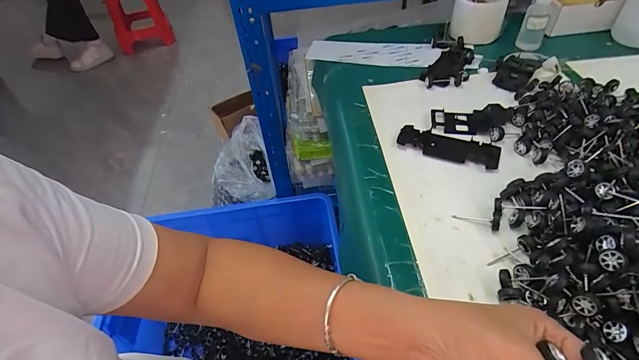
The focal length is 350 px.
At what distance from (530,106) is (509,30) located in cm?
24.0

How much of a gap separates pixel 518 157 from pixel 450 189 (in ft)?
0.355

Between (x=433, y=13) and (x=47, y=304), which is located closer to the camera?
(x=47, y=304)

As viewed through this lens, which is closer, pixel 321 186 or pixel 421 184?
pixel 421 184

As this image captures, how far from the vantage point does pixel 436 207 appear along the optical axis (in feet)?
1.285

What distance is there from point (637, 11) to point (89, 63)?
279.3 cm

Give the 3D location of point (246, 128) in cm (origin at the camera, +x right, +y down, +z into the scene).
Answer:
(-26.7, -18.9, 127.0)

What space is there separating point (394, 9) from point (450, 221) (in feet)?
2.694

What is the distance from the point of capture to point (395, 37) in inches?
26.32

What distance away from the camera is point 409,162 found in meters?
0.444

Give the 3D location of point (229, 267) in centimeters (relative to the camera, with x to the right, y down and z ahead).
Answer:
(-7.9, 7.8, 30.8)

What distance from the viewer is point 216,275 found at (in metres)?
0.303

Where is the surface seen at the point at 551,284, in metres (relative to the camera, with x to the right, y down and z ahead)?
(0.196, 0.089, 0.295)

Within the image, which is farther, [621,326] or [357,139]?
[357,139]

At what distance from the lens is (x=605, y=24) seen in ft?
2.108

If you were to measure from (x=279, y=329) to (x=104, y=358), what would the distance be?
0.423ft

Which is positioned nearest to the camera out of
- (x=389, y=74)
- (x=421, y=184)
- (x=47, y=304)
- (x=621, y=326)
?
(x=47, y=304)

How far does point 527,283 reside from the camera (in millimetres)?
316

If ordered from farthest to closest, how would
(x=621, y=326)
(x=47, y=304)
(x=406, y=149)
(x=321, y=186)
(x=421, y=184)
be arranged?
(x=321, y=186), (x=406, y=149), (x=421, y=184), (x=621, y=326), (x=47, y=304)

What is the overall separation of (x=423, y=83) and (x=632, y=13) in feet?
1.249

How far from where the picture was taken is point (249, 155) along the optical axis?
50.37 inches

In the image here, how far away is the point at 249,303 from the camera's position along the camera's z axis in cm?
29.6

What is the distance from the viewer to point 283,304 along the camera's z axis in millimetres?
284
